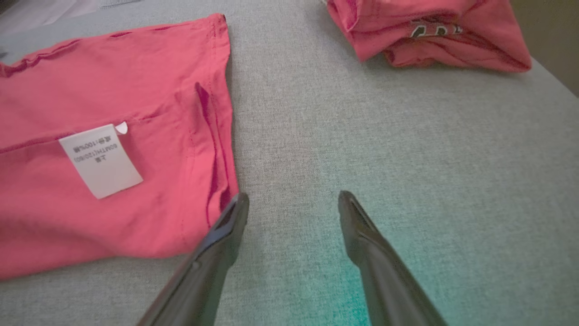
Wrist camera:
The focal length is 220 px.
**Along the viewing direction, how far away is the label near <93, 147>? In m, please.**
0.108 metres.

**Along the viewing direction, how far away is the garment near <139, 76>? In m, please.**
0.170 metres.

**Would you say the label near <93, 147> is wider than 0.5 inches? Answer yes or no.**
Yes.

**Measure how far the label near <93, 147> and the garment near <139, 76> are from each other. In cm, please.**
9.3 centimetres.

